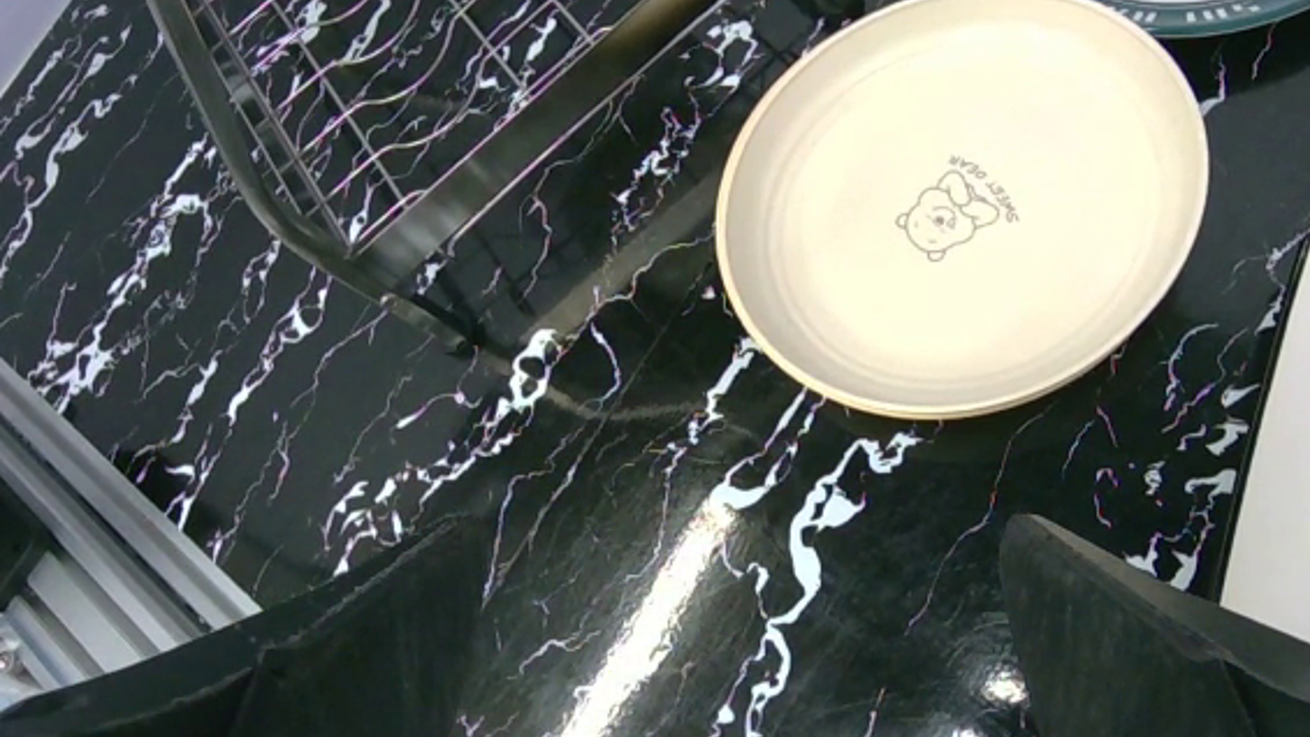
Set the gripper width for the bear-print cream plate at (961, 202): how wide is it, in m? Answer in JSON.
Answer: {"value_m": 0.198}
How far off is the bear-print cream plate at (961, 202) from whoever took this picture, in m? Answer in JSON.
Answer: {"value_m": 0.394}
